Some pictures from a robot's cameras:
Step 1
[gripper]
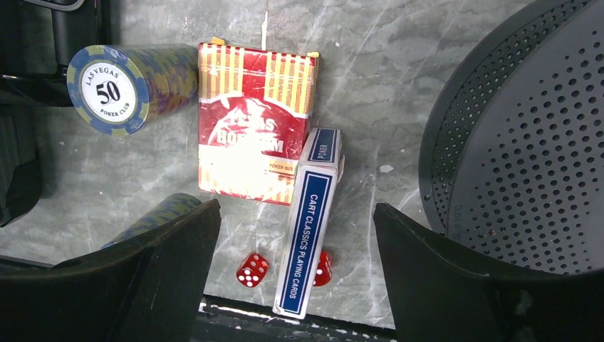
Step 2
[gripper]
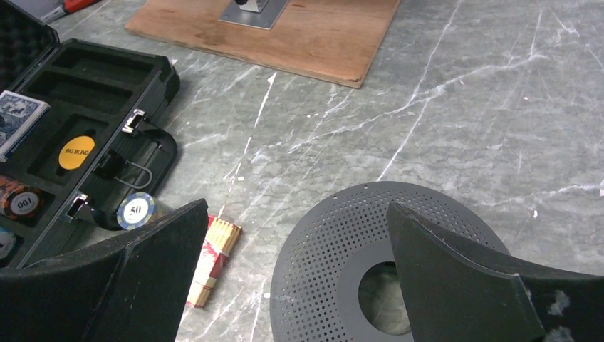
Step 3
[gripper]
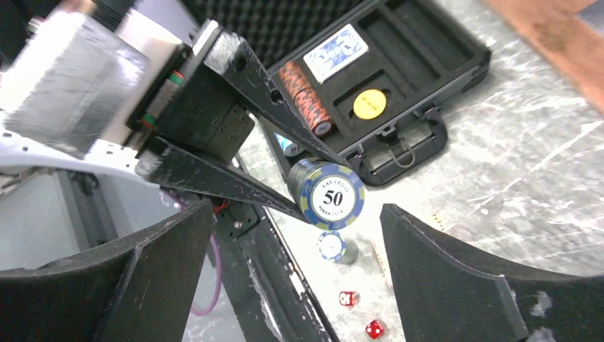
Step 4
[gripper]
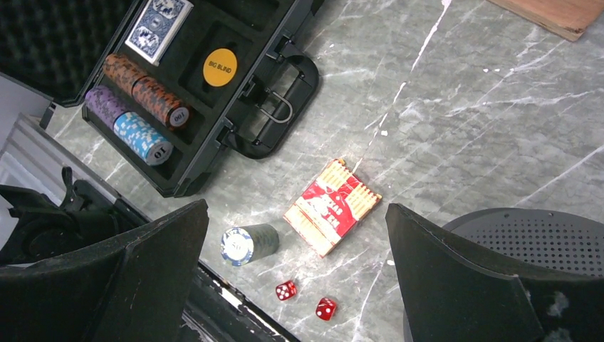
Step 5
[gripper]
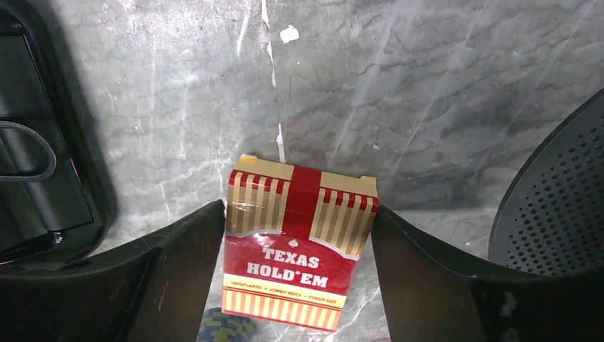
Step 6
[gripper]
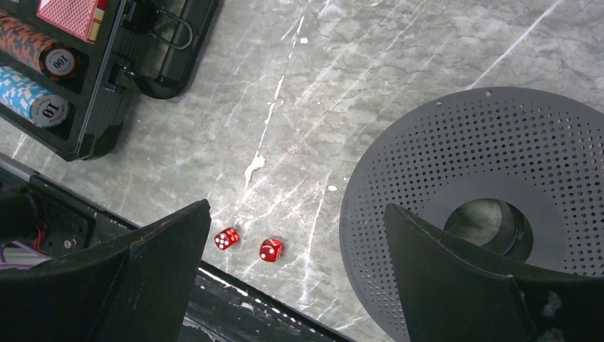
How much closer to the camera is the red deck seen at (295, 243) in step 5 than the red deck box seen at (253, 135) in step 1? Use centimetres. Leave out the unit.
3.9
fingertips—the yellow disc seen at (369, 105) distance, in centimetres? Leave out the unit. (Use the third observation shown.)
34.9
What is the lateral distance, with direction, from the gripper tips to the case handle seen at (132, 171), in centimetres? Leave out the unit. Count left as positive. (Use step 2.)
21.4
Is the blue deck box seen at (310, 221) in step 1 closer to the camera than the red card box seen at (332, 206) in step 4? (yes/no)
yes
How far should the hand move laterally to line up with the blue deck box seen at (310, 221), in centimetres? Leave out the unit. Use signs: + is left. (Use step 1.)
-0.7
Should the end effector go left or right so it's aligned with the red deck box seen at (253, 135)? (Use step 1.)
left
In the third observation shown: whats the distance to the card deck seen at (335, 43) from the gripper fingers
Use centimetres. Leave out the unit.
42.1
